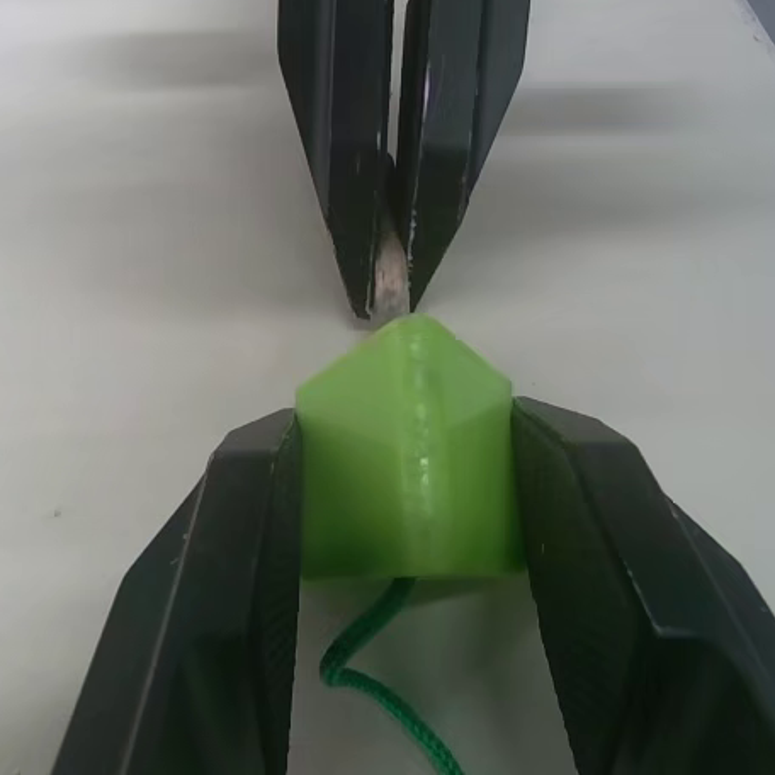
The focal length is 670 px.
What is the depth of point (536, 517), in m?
0.082
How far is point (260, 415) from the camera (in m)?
0.100
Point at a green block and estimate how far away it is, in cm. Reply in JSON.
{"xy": [405, 418], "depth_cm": 8.2}
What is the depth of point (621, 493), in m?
0.068
